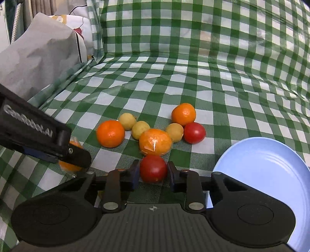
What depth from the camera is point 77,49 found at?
34.2cm

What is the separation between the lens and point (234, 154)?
0.524ft

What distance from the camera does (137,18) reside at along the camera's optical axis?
1.168 ft

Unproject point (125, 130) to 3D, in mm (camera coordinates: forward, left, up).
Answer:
(210, 41, 0)

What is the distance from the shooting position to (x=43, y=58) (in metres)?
0.237

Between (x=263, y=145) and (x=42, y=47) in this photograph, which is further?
(x=42, y=47)

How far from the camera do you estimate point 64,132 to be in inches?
3.23

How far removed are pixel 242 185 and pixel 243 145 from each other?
11.5 centimetres

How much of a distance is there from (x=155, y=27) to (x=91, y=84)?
0.862 ft

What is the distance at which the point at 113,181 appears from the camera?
0.080 metres

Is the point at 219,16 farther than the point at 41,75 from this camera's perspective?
Yes

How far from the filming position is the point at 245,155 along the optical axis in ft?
0.541

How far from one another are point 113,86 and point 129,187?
0.254m

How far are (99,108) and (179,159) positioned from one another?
0.162m

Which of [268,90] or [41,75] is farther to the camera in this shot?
[268,90]

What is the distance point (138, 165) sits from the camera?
12.6cm

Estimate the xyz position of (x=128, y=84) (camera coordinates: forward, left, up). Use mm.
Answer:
(294, 54, 96)
